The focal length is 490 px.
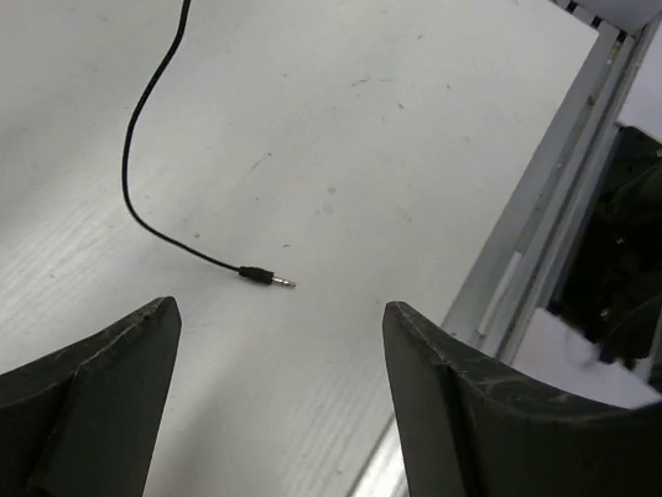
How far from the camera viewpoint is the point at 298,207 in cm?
31.6

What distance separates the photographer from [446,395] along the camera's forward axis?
0.088m

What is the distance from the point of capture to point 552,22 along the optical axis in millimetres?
476

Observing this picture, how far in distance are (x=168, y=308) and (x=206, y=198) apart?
169mm

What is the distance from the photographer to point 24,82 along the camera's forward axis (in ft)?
0.983

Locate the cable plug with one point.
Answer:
[266, 277]

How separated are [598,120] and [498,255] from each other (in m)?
0.186

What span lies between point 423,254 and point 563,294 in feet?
0.324

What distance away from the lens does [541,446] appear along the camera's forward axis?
2.13 inches

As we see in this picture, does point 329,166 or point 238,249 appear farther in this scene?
point 329,166

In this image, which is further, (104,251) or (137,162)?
(137,162)

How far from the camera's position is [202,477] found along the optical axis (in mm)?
235

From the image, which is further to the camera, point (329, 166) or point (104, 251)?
point (329, 166)

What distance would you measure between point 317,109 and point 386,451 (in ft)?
0.767

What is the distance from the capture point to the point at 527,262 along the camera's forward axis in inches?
13.74

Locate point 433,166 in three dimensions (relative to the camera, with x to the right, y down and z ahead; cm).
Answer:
(7.4, -6.0, 36.1)

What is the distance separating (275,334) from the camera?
0.276 meters

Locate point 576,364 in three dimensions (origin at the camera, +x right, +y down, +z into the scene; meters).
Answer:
(0.156, 0.074, 0.319)
